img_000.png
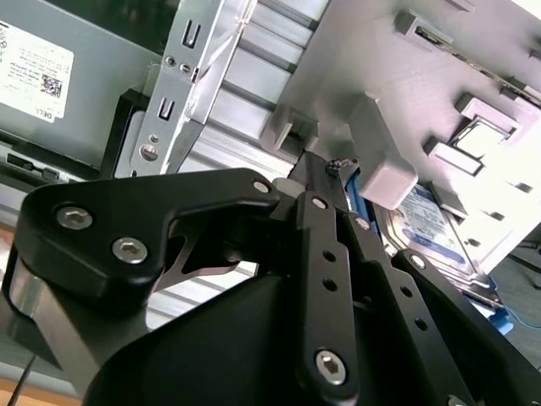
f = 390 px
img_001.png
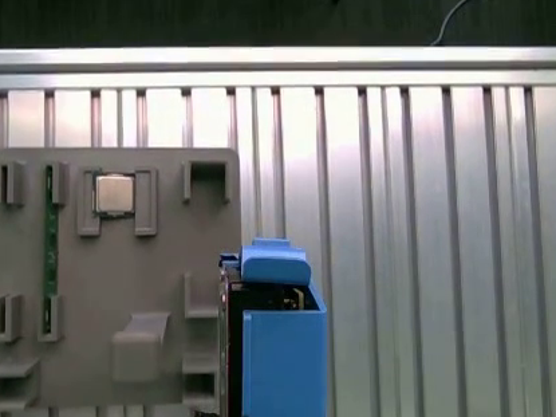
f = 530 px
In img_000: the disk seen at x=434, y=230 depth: 310 mm.
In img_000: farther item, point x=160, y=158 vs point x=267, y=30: Point x=267, y=30.
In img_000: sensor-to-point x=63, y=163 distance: 220 mm.
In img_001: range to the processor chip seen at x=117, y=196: 430 mm.
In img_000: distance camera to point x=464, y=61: 321 mm.
